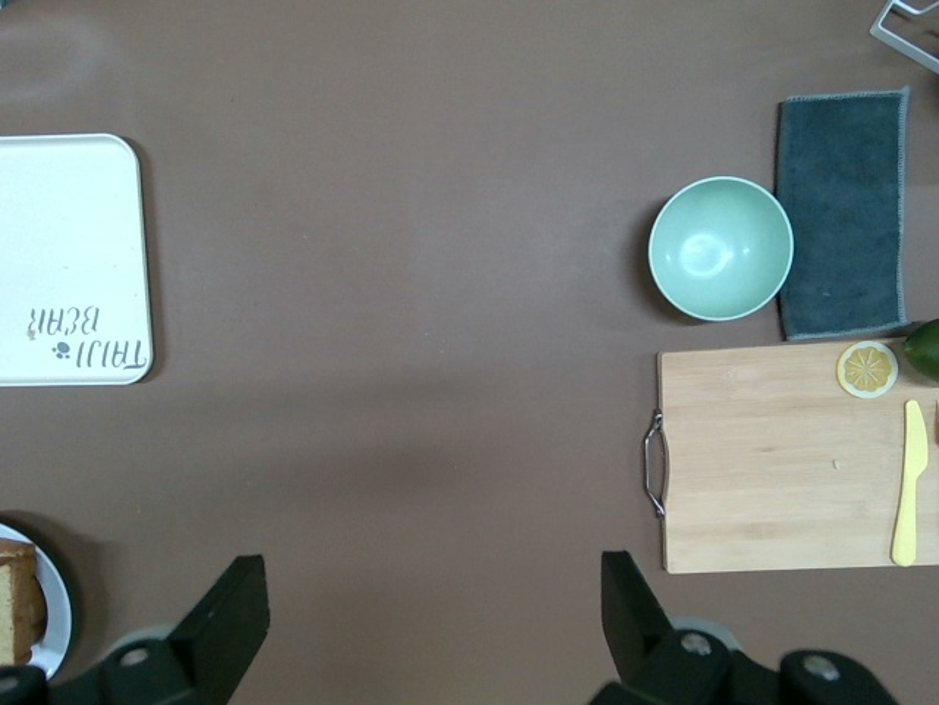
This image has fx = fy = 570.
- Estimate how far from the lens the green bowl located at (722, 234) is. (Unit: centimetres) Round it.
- about 56 centimetres
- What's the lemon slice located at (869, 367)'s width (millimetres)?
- about 59 millimetres
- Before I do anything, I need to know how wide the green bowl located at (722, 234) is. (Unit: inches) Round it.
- about 5 inches
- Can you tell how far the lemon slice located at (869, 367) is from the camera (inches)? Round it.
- about 22 inches
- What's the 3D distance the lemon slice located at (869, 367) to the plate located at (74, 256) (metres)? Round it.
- about 0.84 metres
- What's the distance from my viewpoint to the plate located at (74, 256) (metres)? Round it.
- about 0.61 metres
